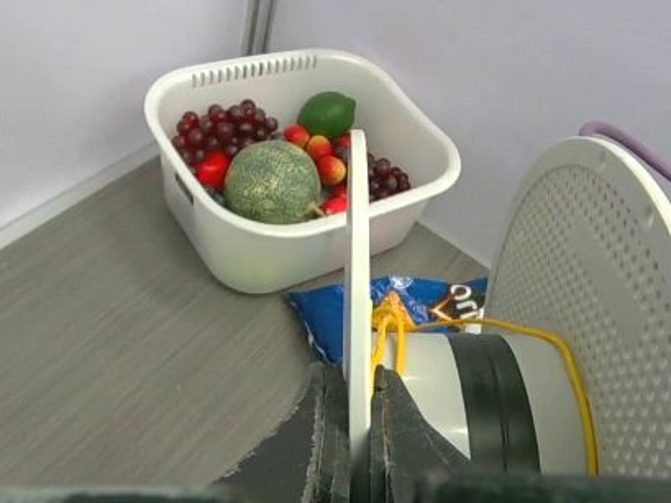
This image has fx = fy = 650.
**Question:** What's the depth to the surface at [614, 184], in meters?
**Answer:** I'd estimate 0.147 meters.

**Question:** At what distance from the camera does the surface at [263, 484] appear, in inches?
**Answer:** Maybe 3.0 inches.

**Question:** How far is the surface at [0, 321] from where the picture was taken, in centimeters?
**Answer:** Around 68.9 centimeters.

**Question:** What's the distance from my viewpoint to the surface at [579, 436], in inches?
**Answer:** Maybe 6.1 inches.

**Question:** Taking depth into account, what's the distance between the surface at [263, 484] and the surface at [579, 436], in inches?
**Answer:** Just about 4.2 inches.

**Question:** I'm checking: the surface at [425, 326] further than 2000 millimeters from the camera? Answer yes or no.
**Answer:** no

